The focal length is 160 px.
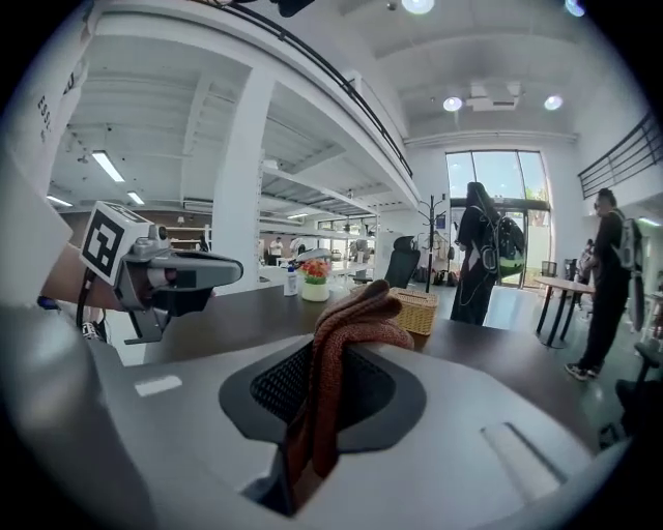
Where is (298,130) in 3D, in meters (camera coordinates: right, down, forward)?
(-0.460, -1.829, 1.824)

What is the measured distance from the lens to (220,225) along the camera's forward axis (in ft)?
2.495

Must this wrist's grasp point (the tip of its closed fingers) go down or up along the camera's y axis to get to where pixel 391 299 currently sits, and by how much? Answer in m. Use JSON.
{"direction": "up", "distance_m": 0.027}

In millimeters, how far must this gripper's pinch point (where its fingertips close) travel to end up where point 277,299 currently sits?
649

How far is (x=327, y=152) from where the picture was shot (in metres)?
2.230

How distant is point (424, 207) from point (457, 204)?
101.1 cm

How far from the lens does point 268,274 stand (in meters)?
1.252

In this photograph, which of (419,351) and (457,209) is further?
(457,209)

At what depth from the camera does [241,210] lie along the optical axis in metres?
0.827

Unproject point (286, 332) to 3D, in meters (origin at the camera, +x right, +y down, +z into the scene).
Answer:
(-0.134, 0.219, 0.430)

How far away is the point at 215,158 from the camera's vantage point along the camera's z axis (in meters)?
2.190

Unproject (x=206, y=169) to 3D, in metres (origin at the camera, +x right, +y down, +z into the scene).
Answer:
(-2.555, -1.852, 2.423)

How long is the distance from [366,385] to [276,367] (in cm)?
5.0

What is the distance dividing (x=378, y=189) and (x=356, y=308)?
412.3 cm

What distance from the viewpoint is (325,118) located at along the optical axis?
129.5 centimetres

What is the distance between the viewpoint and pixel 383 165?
2343mm

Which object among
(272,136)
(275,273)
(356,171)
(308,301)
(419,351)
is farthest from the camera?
(356,171)

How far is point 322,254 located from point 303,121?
1.785m

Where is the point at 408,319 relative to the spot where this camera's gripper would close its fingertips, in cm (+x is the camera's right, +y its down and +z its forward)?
(25.3, 13.8, 34.2)

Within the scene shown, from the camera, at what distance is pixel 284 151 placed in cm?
231.4

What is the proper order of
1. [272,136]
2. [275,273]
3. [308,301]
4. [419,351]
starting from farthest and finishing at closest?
[272,136] → [275,273] → [308,301] → [419,351]

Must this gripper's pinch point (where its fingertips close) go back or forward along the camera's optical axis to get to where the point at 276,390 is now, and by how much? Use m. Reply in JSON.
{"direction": "back", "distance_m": 0.042}

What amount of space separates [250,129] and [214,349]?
3.809ft

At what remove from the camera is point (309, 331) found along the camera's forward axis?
444mm

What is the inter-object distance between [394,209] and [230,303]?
5.257 m

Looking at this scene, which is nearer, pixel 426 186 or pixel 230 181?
pixel 230 181
